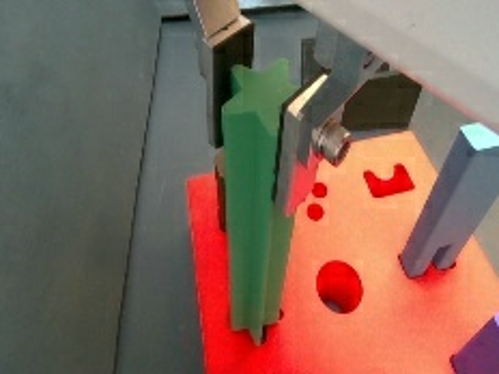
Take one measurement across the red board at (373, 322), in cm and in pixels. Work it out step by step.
Actual size ≈ 21.6 cm
Edges: (204, 340), (498, 310)
Apparent size = √((498 - 204)² + (340 - 310)²) = 296 px
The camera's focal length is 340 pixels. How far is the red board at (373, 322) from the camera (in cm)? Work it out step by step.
Distance = focal length × actual size / apparent size = 340 × 21.6 / 296 = 24.8 cm
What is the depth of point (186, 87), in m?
0.465
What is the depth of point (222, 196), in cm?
26.4
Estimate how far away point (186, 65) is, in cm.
48.8
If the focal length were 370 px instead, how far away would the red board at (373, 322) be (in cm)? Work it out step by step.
Distance = focal length × actual size / apparent size = 370 × 21.6 / 296 = 27.0 cm
